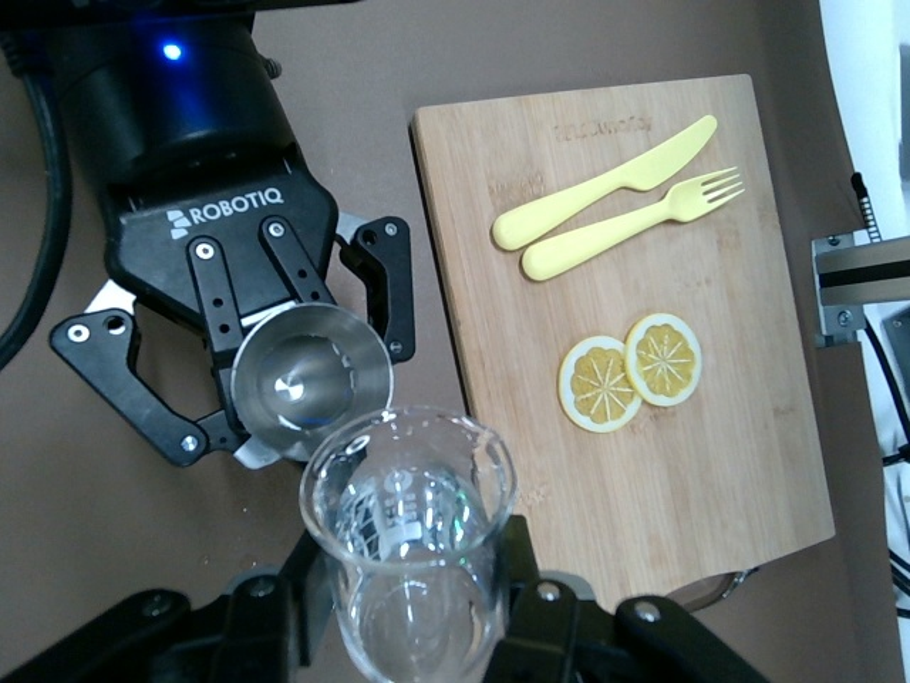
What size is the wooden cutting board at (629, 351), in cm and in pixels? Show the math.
Real size ≈ 32.0 cm
Edges: (579, 92), (676, 588)
Apparent size = sqrt((676 - 579)^2 + (588 - 92)^2) = 505 px
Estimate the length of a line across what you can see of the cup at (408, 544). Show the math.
Real size ≈ 4.3 cm
Edges: (320, 544), (499, 544)
Apparent size = 499 - 320 = 179 px
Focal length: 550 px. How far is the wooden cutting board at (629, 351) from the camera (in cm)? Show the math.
Distance = focal length * real size / apparent size = 550 * 32.0 / 505 = 34.9 cm
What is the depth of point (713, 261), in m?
0.361
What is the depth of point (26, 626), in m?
0.281
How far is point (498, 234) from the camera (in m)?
0.319
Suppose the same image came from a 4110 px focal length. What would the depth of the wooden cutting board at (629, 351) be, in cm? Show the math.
Distance = focal length * real size / apparent size = 4110 * 32.0 / 505 = 260.4 cm
